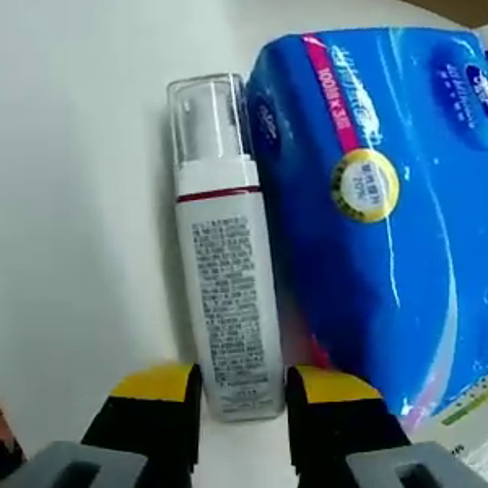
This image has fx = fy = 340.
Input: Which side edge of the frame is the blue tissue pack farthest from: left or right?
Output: left
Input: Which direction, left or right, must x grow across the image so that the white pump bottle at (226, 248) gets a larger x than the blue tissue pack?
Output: left
